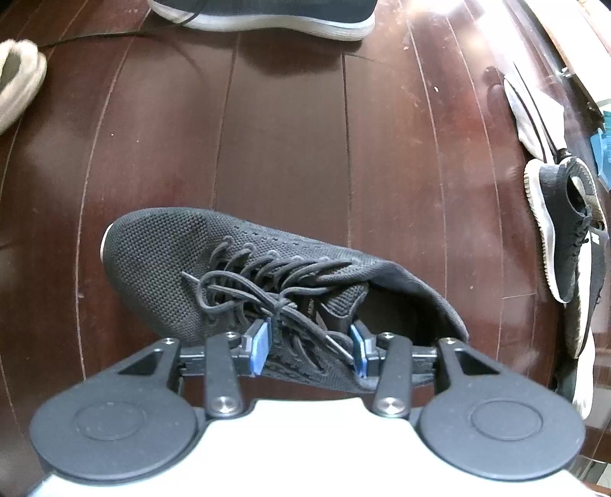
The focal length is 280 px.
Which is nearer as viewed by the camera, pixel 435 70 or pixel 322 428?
pixel 322 428

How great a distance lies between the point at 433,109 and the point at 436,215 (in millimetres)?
161

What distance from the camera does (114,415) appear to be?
4.9cm

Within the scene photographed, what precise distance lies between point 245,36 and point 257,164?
171 millimetres

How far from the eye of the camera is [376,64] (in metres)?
0.301

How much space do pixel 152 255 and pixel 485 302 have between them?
38.8 cm

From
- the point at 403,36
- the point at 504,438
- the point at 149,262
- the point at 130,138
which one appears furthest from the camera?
the point at 403,36

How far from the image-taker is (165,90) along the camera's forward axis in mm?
216

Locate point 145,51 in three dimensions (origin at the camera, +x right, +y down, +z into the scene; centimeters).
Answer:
(-16.5, -22.2, 20.8)

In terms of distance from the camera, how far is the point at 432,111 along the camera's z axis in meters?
0.327

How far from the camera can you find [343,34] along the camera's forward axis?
0.277 meters

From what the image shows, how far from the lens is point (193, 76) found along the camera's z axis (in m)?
0.225

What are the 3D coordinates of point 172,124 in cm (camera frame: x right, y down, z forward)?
(-11.5, -12.2, 21.8)

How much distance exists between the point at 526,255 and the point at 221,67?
0.509 metres

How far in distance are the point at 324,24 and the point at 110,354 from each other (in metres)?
0.418

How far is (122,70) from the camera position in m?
0.200

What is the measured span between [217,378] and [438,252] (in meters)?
0.299

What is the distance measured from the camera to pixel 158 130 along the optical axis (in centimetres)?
21.3

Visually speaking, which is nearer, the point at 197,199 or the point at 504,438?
the point at 504,438

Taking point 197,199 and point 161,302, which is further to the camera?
point 197,199

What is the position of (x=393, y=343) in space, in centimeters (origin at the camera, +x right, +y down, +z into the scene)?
(3.1, 2.8, 9.1)

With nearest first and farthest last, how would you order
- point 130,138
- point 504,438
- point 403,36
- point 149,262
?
point 504,438 < point 149,262 < point 130,138 < point 403,36

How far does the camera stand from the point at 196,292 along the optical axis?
0.149 m
